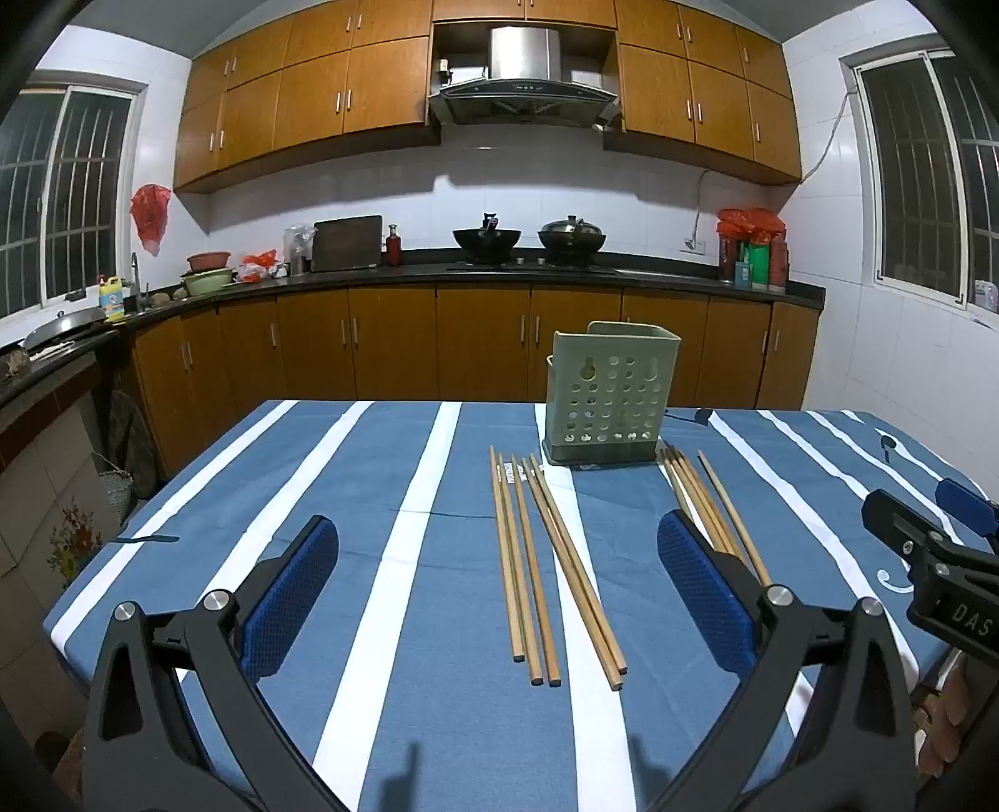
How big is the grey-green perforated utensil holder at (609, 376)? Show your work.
True span ≈ 15.8 cm
Opposite edges: (609, 462), (615, 322)
Span in pixels = √((615 − 609)² + (462 − 322)²) = 140 px
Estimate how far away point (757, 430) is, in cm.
49.9
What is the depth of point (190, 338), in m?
1.35
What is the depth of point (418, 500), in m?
0.35
